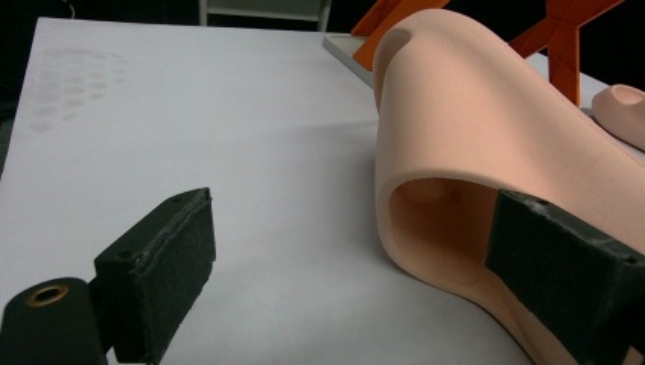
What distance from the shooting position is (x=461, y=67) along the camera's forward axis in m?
0.150

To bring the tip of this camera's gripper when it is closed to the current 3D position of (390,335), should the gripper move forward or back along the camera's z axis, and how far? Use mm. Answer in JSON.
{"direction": "forward", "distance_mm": 28}

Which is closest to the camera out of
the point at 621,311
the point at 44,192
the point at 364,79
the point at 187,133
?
the point at 621,311

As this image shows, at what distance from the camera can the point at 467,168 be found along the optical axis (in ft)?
0.324

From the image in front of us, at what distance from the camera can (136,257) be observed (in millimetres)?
61

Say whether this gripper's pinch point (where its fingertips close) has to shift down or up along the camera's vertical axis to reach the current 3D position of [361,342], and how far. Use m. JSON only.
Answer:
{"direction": "down", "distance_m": 0.060}

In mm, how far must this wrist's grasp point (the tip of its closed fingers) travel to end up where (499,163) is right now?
48

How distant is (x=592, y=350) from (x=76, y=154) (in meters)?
0.231

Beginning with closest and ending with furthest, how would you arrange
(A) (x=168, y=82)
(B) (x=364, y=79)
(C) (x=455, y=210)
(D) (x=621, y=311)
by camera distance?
(D) (x=621, y=311) → (C) (x=455, y=210) → (A) (x=168, y=82) → (B) (x=364, y=79)

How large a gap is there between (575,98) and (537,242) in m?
0.409

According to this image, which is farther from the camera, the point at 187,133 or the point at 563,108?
the point at 187,133

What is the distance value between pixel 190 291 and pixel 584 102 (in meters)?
0.564

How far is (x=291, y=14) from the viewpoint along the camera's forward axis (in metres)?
2.032

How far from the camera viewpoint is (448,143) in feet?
0.413

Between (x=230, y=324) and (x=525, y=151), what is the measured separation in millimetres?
134

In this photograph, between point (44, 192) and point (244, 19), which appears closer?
point (44, 192)

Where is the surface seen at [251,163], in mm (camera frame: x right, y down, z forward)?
(-44, -12, 210)

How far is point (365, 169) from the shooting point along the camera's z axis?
231mm

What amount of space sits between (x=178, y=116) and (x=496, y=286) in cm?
22.4

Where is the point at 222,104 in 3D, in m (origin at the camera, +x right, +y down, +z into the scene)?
(-0.077, -0.061, 0.259)

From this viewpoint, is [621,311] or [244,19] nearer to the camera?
[621,311]

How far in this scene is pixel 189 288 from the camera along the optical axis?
3.17 inches

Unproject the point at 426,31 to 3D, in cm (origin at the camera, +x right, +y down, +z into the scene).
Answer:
(5.4, -7.8, 16.9)

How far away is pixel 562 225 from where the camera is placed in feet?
0.239

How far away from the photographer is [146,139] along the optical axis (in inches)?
8.14

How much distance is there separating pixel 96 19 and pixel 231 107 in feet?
5.739

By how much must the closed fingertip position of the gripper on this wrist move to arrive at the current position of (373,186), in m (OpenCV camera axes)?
(0.024, -0.004, 0.106)
